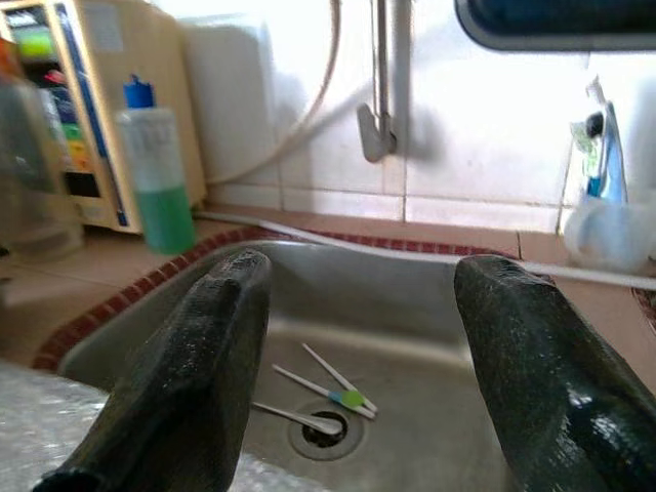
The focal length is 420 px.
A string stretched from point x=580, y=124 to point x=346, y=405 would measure 38.0 cm.
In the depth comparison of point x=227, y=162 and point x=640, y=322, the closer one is point x=640, y=322.
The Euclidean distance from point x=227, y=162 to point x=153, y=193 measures 19.2 cm.
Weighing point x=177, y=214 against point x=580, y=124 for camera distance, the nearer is point x=580, y=124.
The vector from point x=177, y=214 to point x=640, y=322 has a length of 48.3 cm.
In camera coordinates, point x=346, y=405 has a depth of 48.1 cm.
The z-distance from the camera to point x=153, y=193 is 48.1 cm.
